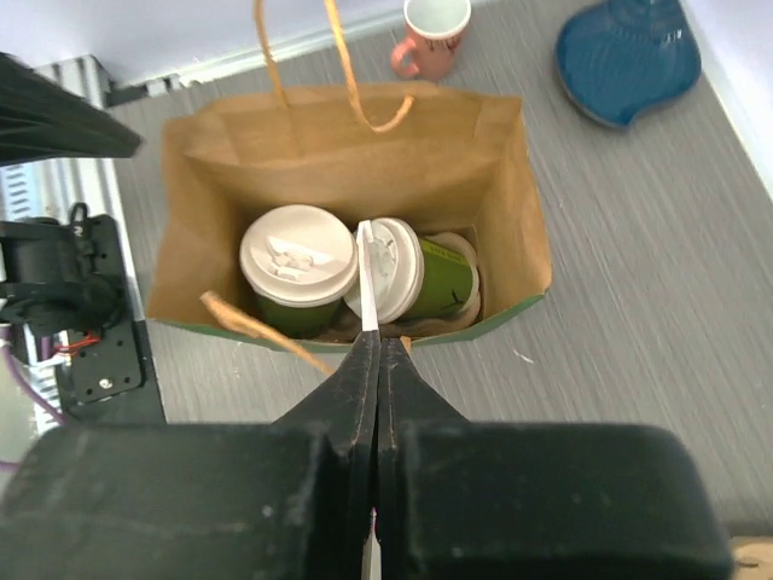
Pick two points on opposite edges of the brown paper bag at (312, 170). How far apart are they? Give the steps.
Real size ≈ 20.7 cm
Opposite edges: (163, 165), (532, 178)
Size in pixels = √((532 - 163)² + (178 - 165)²) = 369 px
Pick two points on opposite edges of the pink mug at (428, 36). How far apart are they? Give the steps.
Real size ≈ 5.6 cm
Opposite edges: (407, 31), (459, 44)
Size in pixels = √((459 - 407)² + (44 - 31)²) = 54 px
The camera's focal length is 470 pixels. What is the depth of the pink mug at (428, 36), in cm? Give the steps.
Distance from the camera = focal length × real size / size in pixels = 470 × 5.6 / 54 = 48.7 cm
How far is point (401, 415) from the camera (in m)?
0.084
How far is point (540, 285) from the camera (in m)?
0.242
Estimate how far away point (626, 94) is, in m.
0.525
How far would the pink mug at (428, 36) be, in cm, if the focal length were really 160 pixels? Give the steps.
Distance from the camera = focal length × real size / size in pixels = 160 × 5.6 / 54 = 16.6 cm
